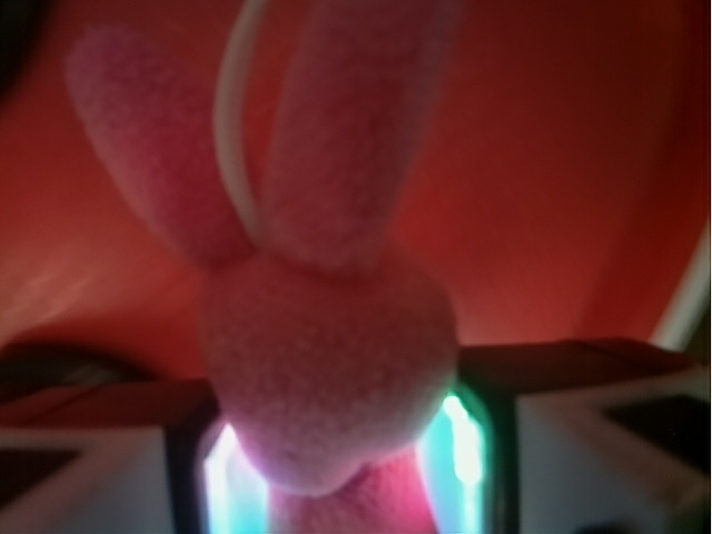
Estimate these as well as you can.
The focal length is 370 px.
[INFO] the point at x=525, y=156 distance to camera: 0.098 m
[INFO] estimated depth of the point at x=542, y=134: 0.096 m
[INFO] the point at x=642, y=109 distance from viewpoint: 0.094 m
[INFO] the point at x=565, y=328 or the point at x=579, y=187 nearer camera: the point at x=579, y=187
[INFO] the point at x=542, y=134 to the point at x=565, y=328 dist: 0.068 m
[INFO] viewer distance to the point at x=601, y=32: 0.085 m
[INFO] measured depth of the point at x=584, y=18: 0.083 m
